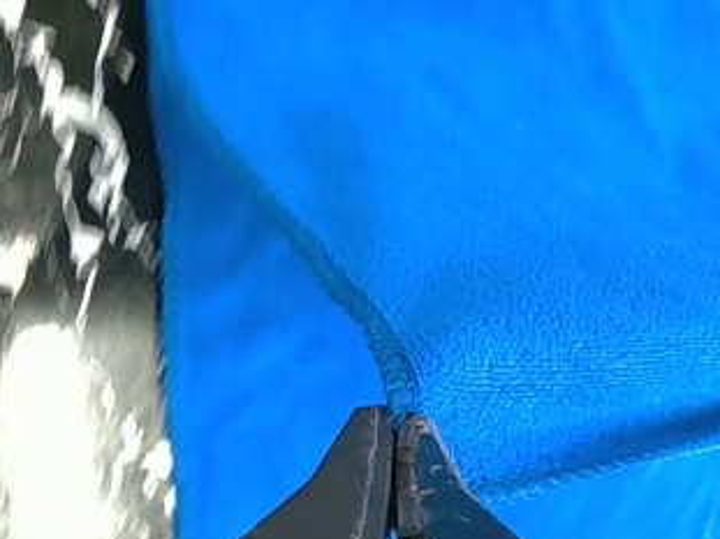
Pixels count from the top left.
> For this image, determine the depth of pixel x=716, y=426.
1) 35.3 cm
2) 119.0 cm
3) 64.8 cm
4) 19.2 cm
4
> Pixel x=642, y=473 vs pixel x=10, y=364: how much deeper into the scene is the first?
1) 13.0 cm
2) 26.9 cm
1
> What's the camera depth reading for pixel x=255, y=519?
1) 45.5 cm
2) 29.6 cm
2
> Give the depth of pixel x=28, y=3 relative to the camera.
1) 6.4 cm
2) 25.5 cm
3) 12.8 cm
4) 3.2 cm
2
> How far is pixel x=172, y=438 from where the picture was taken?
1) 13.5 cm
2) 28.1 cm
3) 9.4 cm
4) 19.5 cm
2
